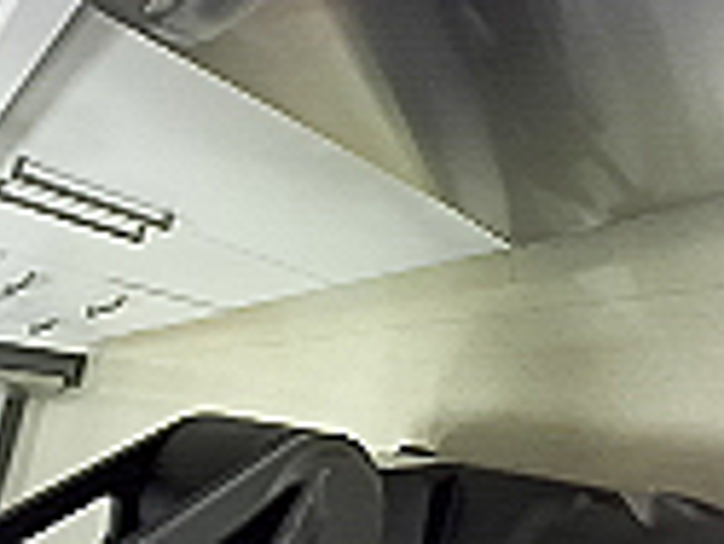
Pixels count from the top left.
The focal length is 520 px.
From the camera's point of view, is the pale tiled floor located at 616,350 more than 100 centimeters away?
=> no
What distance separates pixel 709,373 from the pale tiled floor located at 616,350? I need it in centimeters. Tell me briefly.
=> Approximately 13.6 centimeters.
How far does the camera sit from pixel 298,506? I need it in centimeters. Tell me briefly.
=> Roughly 29.3 centimeters.
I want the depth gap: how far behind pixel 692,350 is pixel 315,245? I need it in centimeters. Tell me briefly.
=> by 25.4 centimeters
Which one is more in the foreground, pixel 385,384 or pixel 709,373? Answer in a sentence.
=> It's pixel 709,373.
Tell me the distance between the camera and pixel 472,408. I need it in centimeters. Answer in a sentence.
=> Pixel 472,408 sits about 99.2 centimeters away.
